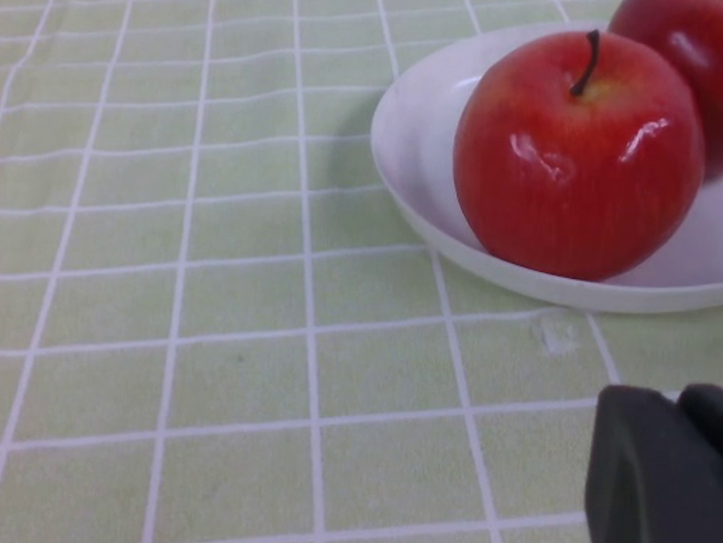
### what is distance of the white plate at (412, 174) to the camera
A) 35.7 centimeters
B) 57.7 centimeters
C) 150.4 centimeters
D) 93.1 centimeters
A

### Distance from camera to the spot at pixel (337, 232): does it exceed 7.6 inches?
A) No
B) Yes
B

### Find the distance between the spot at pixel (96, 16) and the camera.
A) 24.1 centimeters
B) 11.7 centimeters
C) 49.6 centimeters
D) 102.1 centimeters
C

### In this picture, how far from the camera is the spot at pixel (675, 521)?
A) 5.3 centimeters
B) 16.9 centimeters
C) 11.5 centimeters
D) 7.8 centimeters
D

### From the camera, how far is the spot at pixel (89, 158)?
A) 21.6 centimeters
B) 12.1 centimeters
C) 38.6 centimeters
C

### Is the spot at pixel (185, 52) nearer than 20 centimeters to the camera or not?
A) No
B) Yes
A

